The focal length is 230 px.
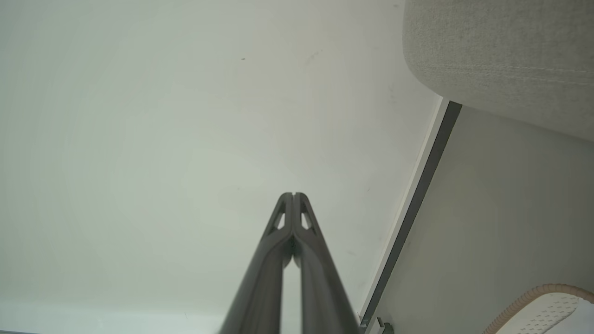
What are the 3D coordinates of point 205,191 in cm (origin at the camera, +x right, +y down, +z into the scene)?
(-28.3, 2.1, 70.4)

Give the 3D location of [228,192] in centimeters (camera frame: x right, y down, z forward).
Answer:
(-21.4, 2.4, 70.9)

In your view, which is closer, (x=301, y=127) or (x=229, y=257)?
(x=301, y=127)

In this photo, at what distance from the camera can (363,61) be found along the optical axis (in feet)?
1.81

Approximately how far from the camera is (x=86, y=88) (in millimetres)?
548

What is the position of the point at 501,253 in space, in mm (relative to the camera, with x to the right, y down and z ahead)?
(458, 154, 481)

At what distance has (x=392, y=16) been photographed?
0.51 metres

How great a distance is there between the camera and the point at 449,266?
628 mm

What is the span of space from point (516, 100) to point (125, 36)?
72.2cm

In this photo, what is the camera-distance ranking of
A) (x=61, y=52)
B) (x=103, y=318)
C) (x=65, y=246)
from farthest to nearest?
1. (x=103, y=318)
2. (x=65, y=246)
3. (x=61, y=52)

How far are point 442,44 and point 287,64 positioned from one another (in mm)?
383

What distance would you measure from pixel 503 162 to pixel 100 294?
4.682 feet

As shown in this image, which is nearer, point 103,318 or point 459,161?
point 459,161

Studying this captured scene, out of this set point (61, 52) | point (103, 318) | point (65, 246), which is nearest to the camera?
point (61, 52)

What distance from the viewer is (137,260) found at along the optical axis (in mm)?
819

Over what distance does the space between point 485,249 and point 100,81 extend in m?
1.03

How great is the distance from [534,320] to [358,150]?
19.67 inches

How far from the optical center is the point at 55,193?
2.219ft

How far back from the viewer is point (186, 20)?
493mm

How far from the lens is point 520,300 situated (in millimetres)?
309

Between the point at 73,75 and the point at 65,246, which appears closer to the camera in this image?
the point at 73,75

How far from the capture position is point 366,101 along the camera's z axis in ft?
1.96

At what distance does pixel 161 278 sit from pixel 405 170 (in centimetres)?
97.4
